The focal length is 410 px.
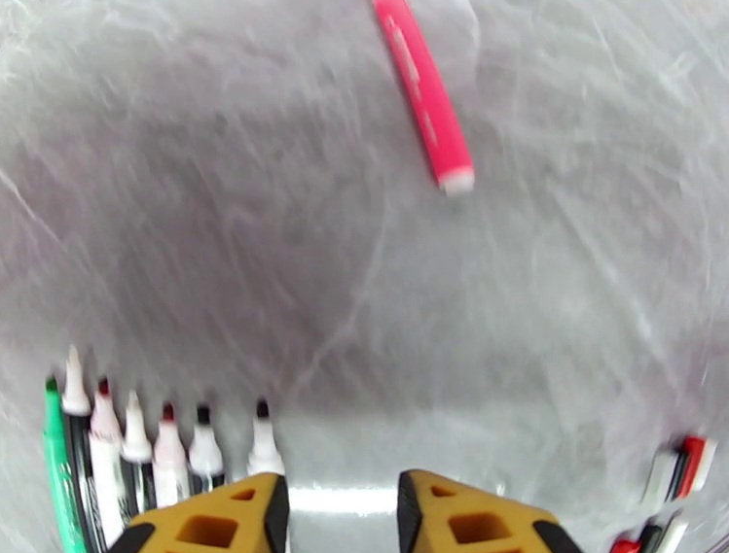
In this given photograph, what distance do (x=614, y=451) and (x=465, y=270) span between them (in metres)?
0.13

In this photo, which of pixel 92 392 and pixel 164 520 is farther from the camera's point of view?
pixel 92 392

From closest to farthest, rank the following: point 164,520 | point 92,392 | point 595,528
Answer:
1. point 164,520
2. point 92,392
3. point 595,528

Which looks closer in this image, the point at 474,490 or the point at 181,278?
the point at 474,490

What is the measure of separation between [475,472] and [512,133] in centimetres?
15.2

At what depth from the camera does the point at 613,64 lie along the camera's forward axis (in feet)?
0.60

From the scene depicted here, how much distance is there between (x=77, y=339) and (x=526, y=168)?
0.21 metres

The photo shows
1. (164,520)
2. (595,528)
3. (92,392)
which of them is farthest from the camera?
(595,528)

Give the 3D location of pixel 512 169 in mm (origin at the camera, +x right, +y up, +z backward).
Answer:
(65, 47, -167)

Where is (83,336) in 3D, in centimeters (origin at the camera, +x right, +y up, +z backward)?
(-12.0, -2.5, -14.2)

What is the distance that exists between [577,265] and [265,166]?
0.14 m

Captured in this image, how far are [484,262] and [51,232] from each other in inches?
7.58

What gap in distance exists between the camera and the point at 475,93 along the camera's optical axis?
0.17 meters

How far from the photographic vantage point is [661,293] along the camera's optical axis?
0.17 metres

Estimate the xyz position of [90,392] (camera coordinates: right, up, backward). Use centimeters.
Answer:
(-11.8, -4.9, -14.0)

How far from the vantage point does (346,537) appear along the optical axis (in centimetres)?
15.0

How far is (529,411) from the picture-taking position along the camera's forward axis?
0.16 m

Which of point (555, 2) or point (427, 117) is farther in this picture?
point (555, 2)

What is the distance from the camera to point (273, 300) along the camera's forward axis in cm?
15.3

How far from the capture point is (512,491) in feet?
0.52

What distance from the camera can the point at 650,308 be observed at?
17.4cm

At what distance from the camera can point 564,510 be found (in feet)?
0.53

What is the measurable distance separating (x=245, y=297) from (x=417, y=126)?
0.10 metres
